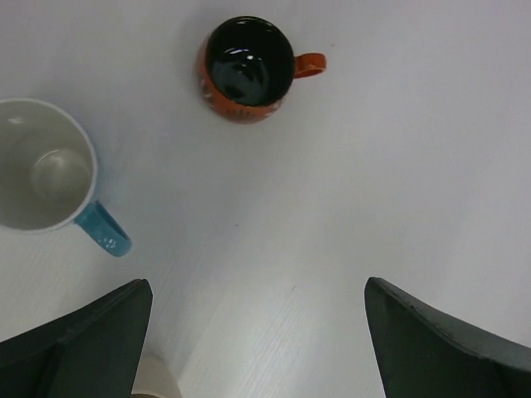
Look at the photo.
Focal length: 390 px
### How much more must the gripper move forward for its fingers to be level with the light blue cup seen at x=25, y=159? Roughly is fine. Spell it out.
sixteen centimetres

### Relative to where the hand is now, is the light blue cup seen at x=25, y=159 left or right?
left

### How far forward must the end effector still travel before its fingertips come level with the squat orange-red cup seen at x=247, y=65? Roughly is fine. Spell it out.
twenty-five centimetres

